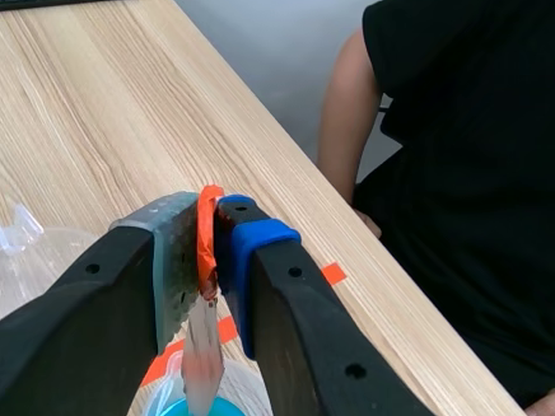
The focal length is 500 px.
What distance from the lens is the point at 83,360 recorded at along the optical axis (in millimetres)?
76

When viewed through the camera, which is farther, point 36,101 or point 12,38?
point 12,38

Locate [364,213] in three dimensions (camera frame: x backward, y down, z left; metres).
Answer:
(-0.796, 0.008, -0.137)

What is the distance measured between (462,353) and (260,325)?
1.478ft

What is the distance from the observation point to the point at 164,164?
0.534 meters

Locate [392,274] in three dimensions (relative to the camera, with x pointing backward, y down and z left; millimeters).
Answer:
(-527, 69, -120)

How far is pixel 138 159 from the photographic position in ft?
1.735

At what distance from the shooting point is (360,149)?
0.766 m

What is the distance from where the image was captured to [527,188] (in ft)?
1.951

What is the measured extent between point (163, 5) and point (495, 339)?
2.142 ft

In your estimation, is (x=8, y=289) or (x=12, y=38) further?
(x=12, y=38)

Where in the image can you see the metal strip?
(201,372)

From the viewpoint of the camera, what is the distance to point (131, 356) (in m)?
0.095

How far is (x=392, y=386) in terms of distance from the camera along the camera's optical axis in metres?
0.064

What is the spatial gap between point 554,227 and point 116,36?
0.593m

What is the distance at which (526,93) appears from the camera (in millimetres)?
570

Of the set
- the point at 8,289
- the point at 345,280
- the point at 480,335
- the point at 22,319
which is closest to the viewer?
the point at 22,319

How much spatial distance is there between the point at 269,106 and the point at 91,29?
425mm
